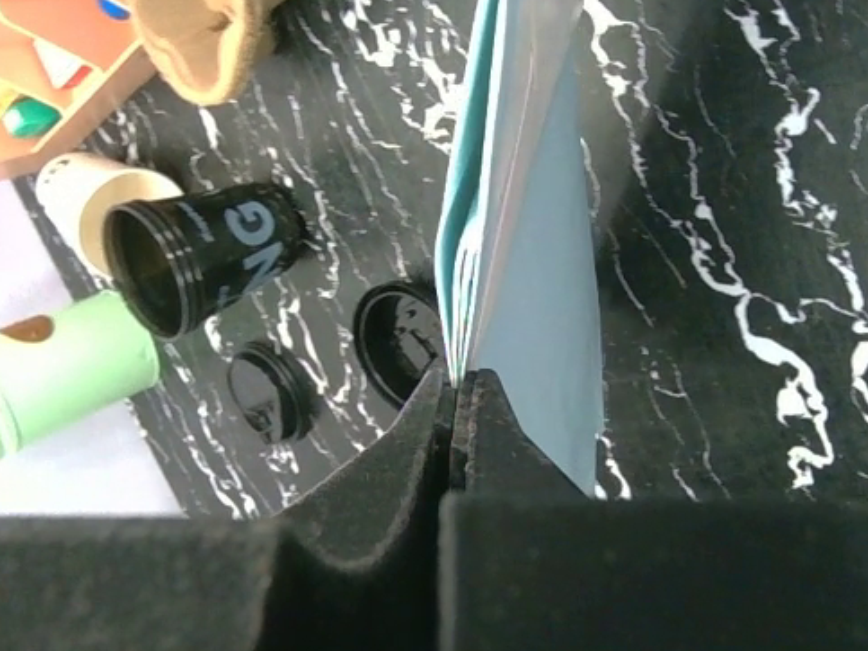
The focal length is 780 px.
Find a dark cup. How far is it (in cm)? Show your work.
Position in the image: (198, 245)
Edge pixels: (116, 285), (294, 204)
Size in pixels = √((294 − 116)² + (285 − 204)²) = 196 px
Actual size ≈ 12.6 cm
Depth = focal length × actual size / size in pixels = 780 × 12.6 / 196 = 50.1 cm
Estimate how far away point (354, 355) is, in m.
0.553
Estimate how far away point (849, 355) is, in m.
0.334
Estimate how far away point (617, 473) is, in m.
0.442
